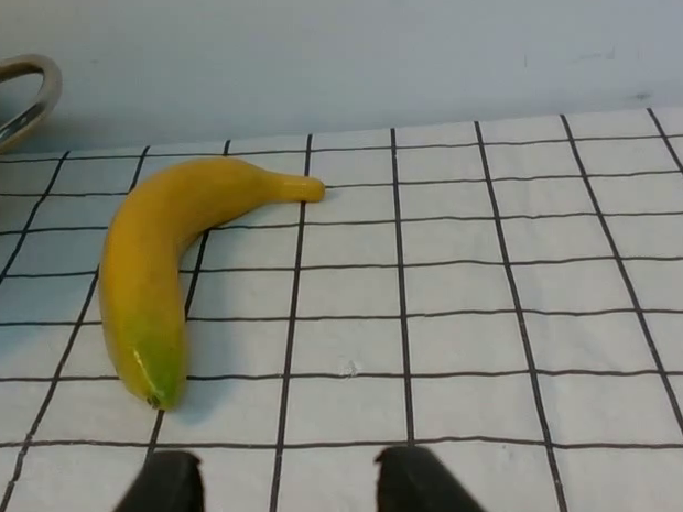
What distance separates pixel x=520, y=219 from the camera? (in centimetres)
Pixel x=520, y=219 sits about 49.9 cm away.
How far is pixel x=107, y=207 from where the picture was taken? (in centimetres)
It's 53.6 cm away.
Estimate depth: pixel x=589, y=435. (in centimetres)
Roughly 37.2 cm.
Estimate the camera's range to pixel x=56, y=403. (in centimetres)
Roughly 40.3 cm.
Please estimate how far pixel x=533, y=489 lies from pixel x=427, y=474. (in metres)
Just about 0.257 m.
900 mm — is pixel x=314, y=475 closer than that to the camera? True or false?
true
